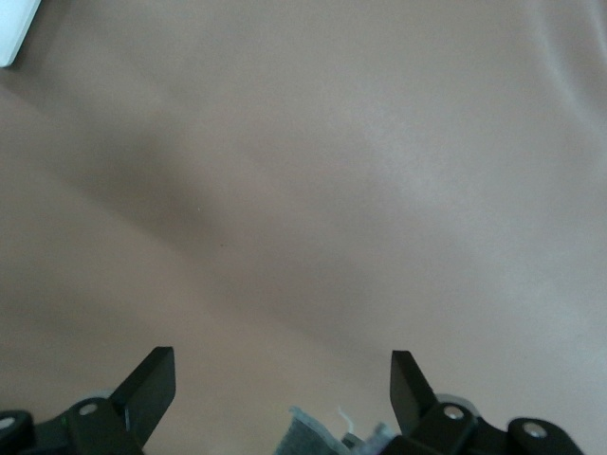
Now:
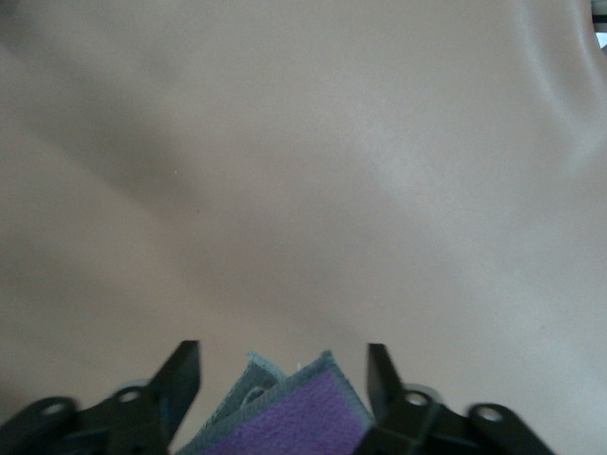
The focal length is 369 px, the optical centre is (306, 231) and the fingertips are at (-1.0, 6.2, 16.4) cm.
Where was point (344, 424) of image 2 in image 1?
out of view
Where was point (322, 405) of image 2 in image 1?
out of view
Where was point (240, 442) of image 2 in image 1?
out of view
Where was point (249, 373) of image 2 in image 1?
[295, 432]
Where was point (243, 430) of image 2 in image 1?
out of view
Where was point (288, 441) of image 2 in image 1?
out of view
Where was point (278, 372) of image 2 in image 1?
[325, 433]
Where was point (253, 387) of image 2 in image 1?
[300, 446]
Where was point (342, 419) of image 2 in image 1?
out of view
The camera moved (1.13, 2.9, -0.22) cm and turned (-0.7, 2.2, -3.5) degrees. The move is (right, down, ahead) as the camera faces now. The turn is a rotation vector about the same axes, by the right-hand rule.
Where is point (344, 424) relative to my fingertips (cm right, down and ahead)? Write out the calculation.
Same point in image 1: out of view, so can't triangulate
Depth ≈ 14.7 cm
Right of the camera = (x - centre x) · depth / focal length = (344 - 306) · 14.7 / 369 = 1.5 cm
Down from the camera = (y - centre y) · depth / focal length = (424 - 231) · 14.7 / 369 = 7.7 cm
Offset = (right, down, depth) - fingertips = (1.5, 7.7, 14.7) - (-1.0, 6.2, 16.4) = (2.5, 1.5, -1.7) cm
Between the fingers? maybe
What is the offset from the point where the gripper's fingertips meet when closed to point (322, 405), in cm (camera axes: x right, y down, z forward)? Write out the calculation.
Same point in image 1: out of view, so can't triangulate
Depth ≈ 15.3 cm
Right of the camera = (x - centre x) · depth / focal length = (322 - 306) · 15.3 / 369 = 0.7 cm
Down from the camera = (y - centre y) · depth / focal length = (405 - 231) · 15.3 / 369 = 7.2 cm
Offset = (right, down, depth) - fingertips = (0.7, 7.2, 15.3) - (-1.0, 6.2, 16.4) = (1.7, 1.0, -1.1) cm
Between the fingers? yes
